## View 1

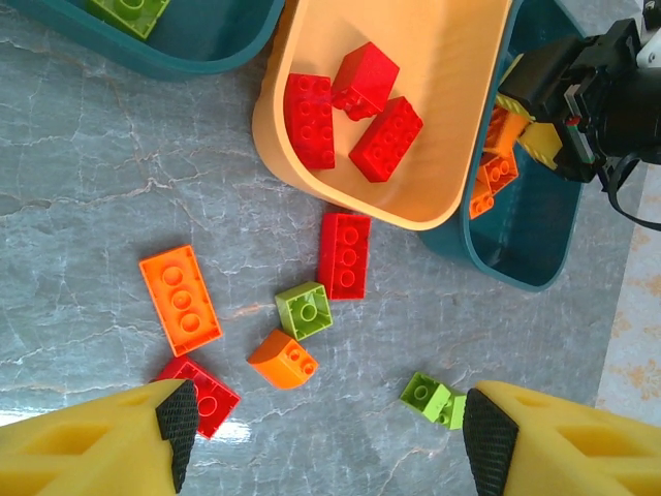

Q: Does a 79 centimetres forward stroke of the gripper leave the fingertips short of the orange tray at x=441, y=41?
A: No
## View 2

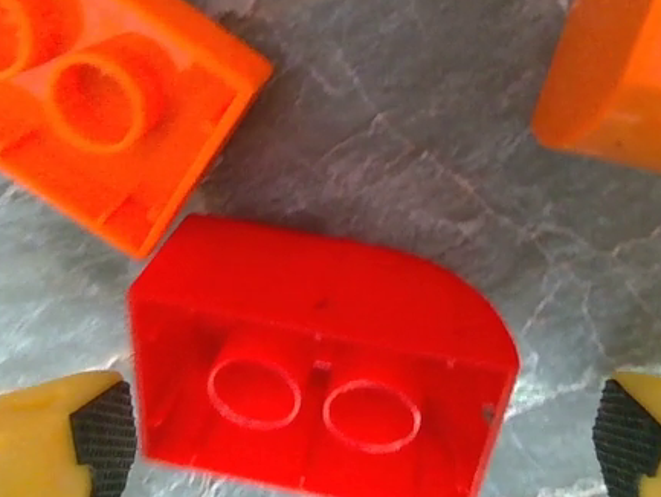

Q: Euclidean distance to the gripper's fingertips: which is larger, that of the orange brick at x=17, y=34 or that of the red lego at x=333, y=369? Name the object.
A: The orange brick
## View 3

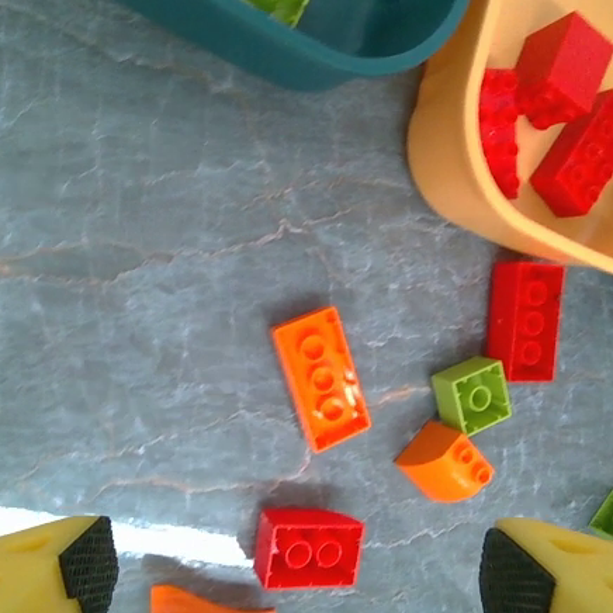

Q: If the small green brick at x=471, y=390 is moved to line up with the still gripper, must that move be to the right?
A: No
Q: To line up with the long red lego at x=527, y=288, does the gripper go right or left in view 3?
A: Right
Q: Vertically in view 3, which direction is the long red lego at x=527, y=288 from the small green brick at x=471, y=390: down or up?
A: Up
